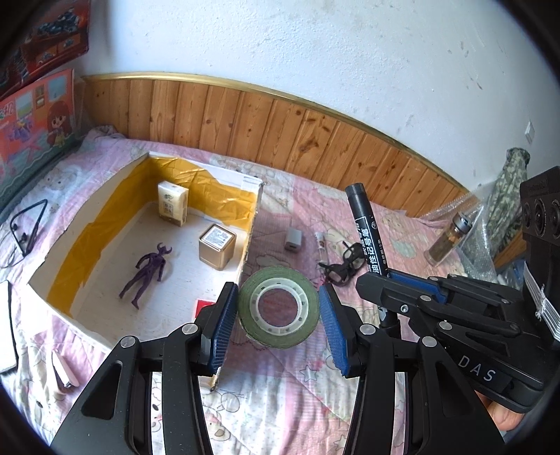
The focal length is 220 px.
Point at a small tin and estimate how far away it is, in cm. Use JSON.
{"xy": [216, 244], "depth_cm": 31.5}
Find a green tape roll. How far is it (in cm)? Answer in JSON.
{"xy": [269, 278], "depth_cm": 12.4}
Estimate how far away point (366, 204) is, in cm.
13.6
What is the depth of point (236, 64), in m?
0.43
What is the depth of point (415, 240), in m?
0.62
